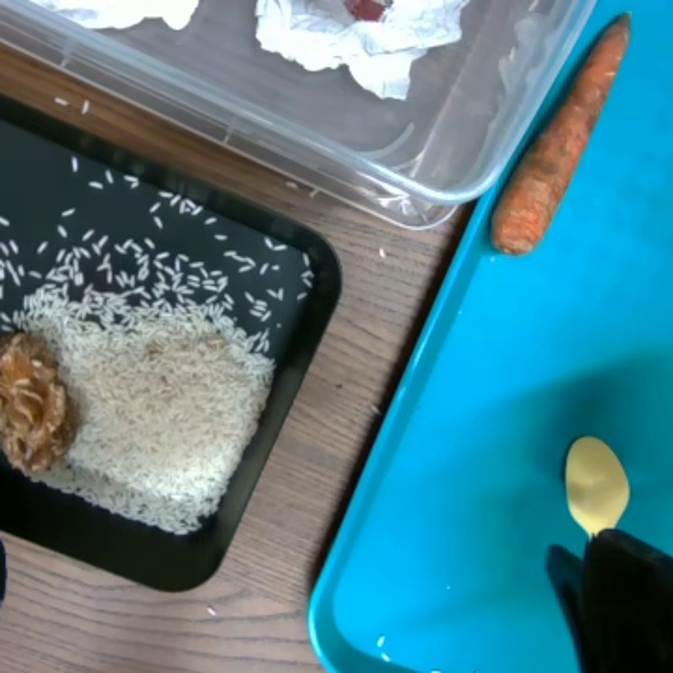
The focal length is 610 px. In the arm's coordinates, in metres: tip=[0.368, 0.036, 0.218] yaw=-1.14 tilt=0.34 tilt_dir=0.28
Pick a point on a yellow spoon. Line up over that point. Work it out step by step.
Yellow spoon: at (595, 473)
Where the gripper would land: (270, 350)
Gap right in the picture ≈ 0.177 m
Gap up in the picture ≈ -0.066 m
Picture right, in the arm's axes = (cos(yaw), sin(yaw)) = (cos(-1.14), sin(-1.14)) = (0.418, -0.909)
Picture up, in the arm's axes = (-sin(yaw), cos(yaw)) = (0.909, 0.418)
Move = gap right * picture right + gap up * picture up = 0.177 * (0.418, -0.909) + (-0.066) * (0.909, 0.418) = (0.014, -0.188) m
Goal = tip + move = (0.368, 0.036) + (0.014, -0.188) = (0.382, -0.152) m
Length of the move = sqrt(0.014^2 + (-0.188)^2) = 0.189 m
Lined up before moving (within 0.02 m)? 0.189 >= 0.02, so no
